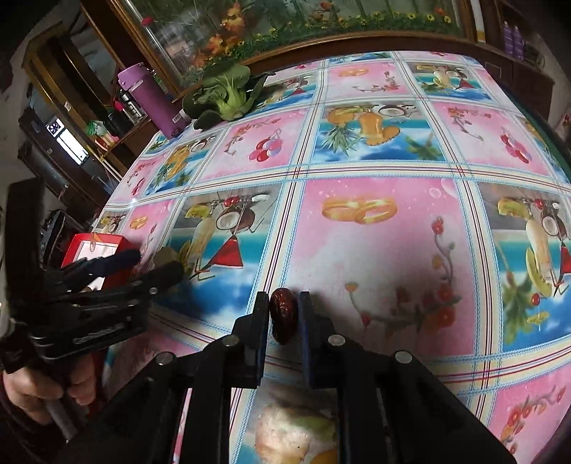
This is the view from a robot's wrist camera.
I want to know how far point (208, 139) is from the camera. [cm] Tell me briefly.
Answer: Maybe 30.3 cm.
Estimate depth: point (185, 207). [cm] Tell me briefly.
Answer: Close to 22.1 cm.
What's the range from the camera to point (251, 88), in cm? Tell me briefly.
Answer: 28.7 cm, roughly.
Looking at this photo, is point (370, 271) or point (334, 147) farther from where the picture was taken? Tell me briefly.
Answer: Point (334, 147) is the farther one.
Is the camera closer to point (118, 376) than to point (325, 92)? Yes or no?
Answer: Yes.
